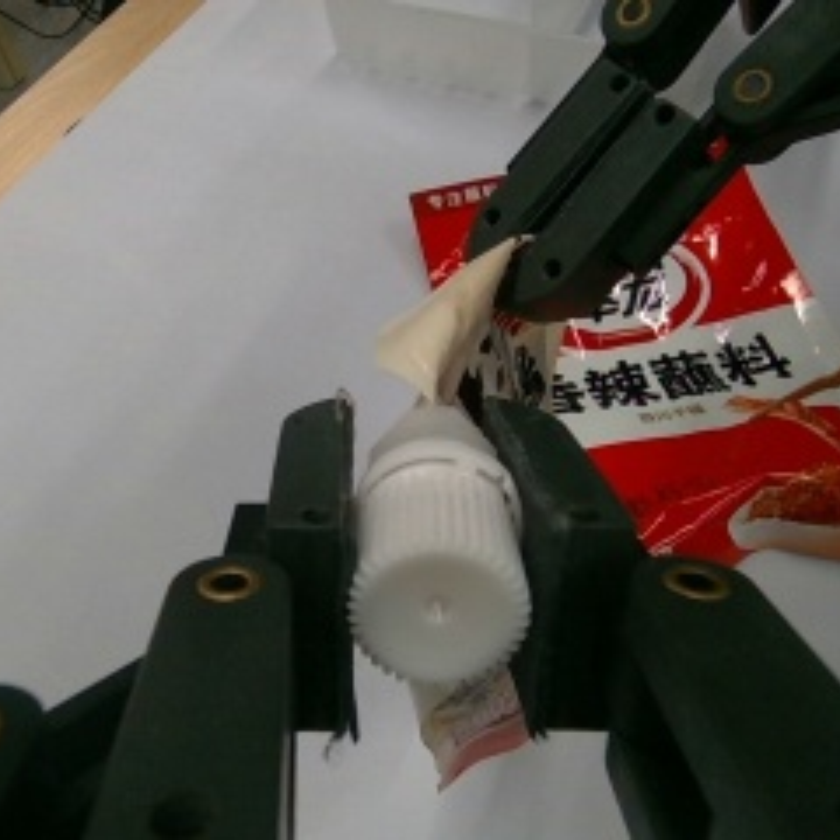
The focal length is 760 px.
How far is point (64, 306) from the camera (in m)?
0.386
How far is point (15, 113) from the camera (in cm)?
51.8
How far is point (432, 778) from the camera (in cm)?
25.0
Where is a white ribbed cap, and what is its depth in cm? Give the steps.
Position in the image: (442, 603)
Opposite edges: (362, 542), (516, 542)
Size in the image = 516 − 362 = 154 px
Actual size ≈ 1.7 cm
Distance from the camera = focal length × actual size ÷ size in the image = 760 × 1.7 ÷ 154 = 8.4 cm
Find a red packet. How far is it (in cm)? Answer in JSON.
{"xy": [726, 411], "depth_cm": 29.6}
